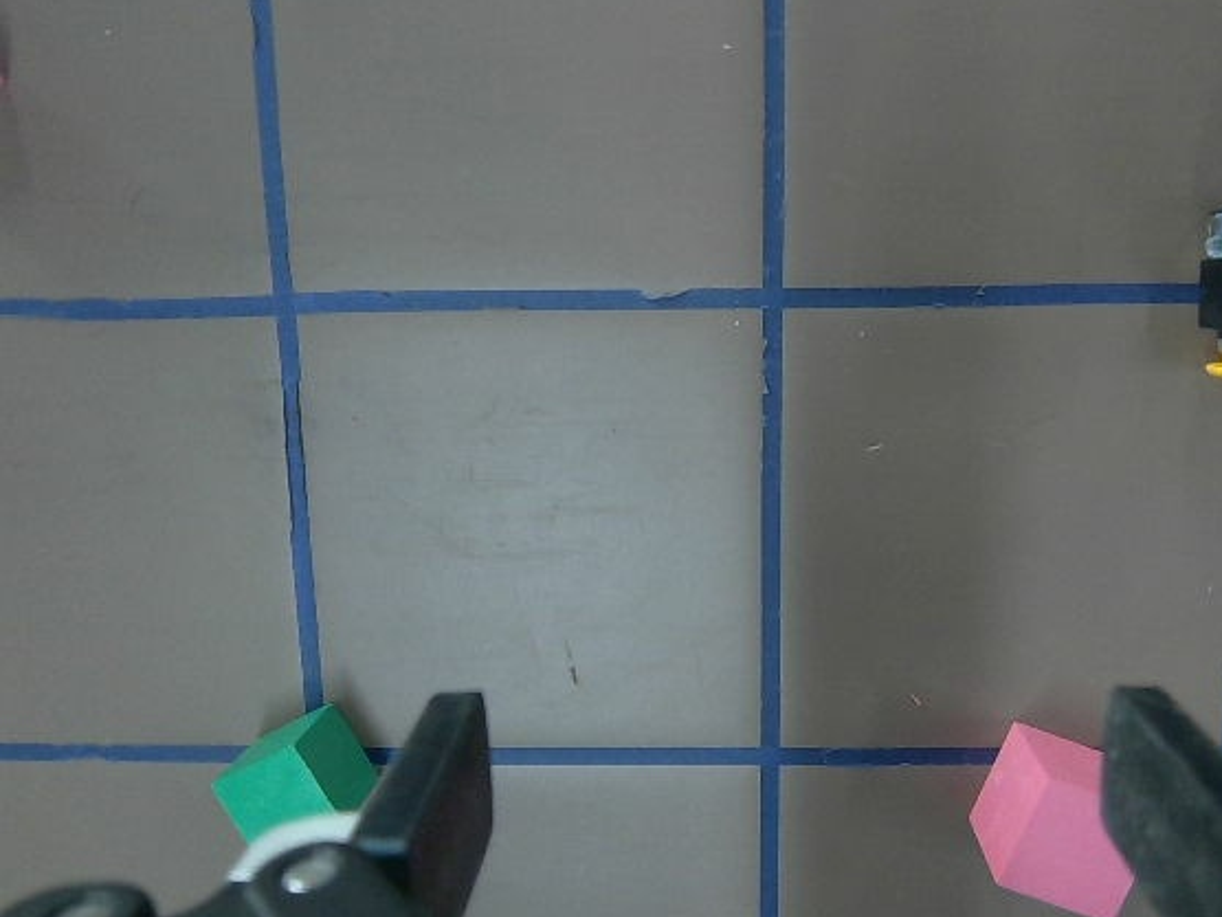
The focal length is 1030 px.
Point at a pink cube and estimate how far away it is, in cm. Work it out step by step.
Position in the image: (1038, 821)
Edges: (1034, 895), (1087, 748)
Span in pixels = √((1087 - 1034)² + (895 - 748)²) = 156 px
True span ≈ 7.7 cm
Distance from the camera = focal length · true span / span in pixels = 1030 · 7.7 / 156 = 50.8 cm
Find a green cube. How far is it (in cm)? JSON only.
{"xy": [310, 770], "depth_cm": 48.4}
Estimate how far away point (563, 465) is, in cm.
51.2
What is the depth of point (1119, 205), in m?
0.49
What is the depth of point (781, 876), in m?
0.55
